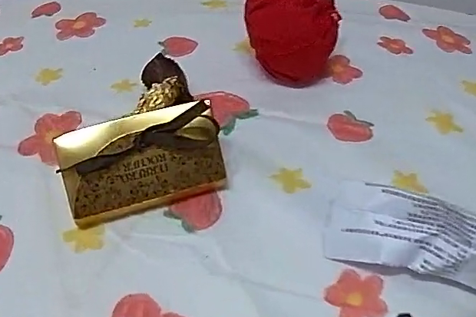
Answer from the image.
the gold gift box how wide 5.7 cm
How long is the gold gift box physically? 9.7 cm
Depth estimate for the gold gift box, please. 27.2 cm
